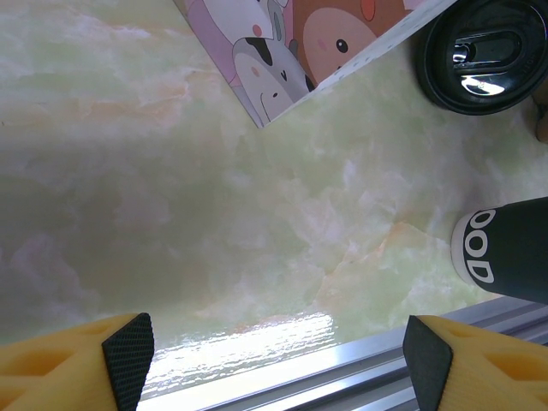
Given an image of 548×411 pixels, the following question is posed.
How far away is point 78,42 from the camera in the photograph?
0.168 meters

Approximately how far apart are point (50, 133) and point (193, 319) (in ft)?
0.383

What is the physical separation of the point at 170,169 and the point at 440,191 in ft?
0.679

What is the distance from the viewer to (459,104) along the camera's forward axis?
0.249 meters

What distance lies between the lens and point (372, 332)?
22.7 centimetres

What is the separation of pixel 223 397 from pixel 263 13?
193mm

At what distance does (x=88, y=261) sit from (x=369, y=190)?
0.178m

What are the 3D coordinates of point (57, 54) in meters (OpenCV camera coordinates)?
(-0.107, -0.074, 0.164)

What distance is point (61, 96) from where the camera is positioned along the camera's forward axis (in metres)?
0.163

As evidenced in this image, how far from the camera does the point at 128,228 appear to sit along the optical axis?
6.70 inches

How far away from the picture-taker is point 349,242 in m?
0.226

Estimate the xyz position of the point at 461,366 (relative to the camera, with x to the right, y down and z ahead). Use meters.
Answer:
(0.039, 0.033, 0.069)

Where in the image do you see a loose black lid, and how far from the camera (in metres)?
[484,51], 0.226 metres

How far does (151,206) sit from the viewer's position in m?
0.176

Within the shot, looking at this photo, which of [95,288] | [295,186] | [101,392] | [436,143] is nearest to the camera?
[101,392]

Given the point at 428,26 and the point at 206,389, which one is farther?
the point at 428,26

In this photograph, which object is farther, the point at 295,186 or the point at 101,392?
the point at 295,186

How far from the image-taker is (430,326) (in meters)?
0.083
